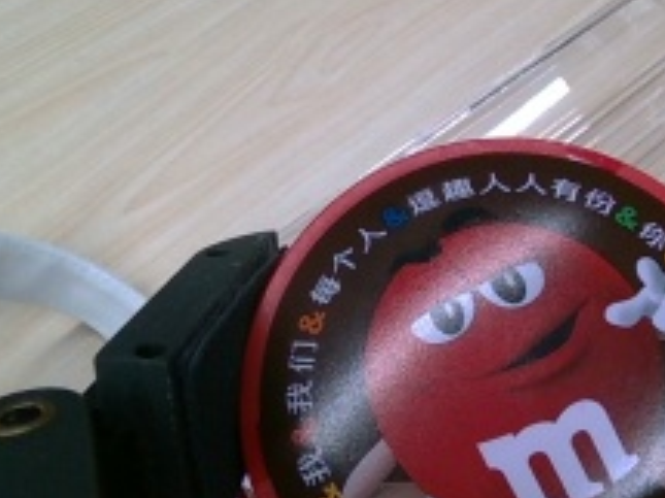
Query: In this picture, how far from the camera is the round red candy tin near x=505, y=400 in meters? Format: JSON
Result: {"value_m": 0.078}
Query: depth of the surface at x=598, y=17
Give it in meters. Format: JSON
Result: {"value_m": 0.292}
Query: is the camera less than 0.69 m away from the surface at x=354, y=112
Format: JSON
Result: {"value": true}
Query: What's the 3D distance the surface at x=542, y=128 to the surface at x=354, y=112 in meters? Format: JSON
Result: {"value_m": 0.079}
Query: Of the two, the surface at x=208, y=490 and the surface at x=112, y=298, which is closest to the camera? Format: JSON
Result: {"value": "surface at x=208, y=490"}
